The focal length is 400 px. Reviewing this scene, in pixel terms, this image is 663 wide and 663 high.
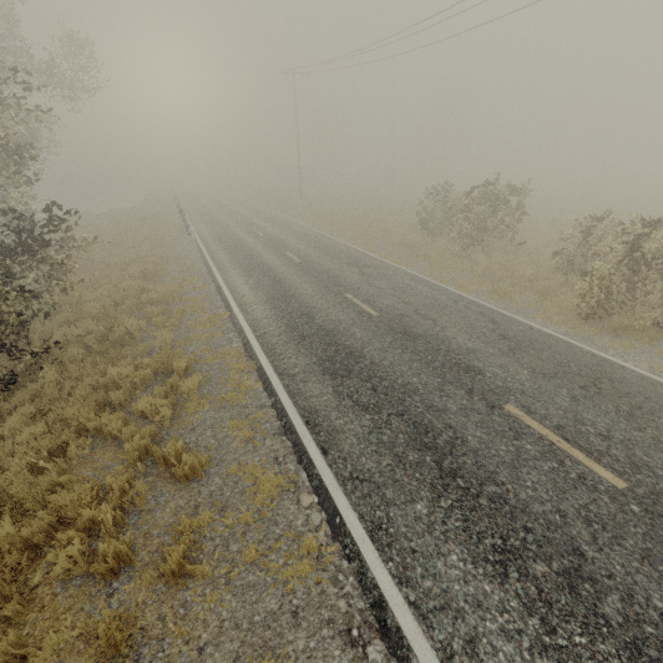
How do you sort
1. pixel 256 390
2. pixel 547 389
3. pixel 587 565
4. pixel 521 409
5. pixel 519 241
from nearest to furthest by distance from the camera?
pixel 587 565
pixel 521 409
pixel 547 389
pixel 256 390
pixel 519 241

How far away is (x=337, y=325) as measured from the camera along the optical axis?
36.7 ft

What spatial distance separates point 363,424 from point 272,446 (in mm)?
1660

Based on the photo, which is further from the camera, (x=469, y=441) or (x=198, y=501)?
(x=469, y=441)

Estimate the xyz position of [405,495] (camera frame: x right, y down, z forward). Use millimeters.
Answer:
(1062, 2329, 5650)

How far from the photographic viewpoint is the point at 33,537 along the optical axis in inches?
220

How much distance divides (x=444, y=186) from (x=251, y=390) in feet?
70.6

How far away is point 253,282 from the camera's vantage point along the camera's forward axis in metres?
15.7

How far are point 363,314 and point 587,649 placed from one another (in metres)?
8.96

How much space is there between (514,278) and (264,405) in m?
11.6

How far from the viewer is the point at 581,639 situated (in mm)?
3851

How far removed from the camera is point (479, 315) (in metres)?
11.5

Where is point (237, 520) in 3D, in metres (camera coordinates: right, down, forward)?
(-1.33, 2.67, 5.70)

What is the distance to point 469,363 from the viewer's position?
886cm

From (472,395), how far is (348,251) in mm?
13497

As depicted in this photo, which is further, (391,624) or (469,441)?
(469,441)

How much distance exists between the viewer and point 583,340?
10.2 metres

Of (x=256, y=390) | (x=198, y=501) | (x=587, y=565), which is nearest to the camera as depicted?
(x=587, y=565)

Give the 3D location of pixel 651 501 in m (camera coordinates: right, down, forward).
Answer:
(4.28, 2.27, 5.20)

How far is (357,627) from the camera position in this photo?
14.1 feet

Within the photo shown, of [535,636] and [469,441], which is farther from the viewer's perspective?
[469,441]

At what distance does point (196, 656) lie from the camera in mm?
4179
